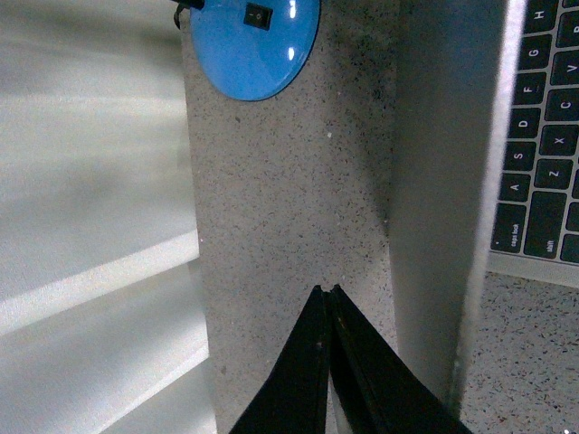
Operator: How far away from the viewer does the spot at pixel (298, 227) sit?
Robot: 0.328 m
Operator: What's the depth to the spot at pixel (17, 51)?
Robot: 0.268 m
Operator: How far is the spot at pixel (393, 221) from me, looking through this camera?
Robot: 0.264 m
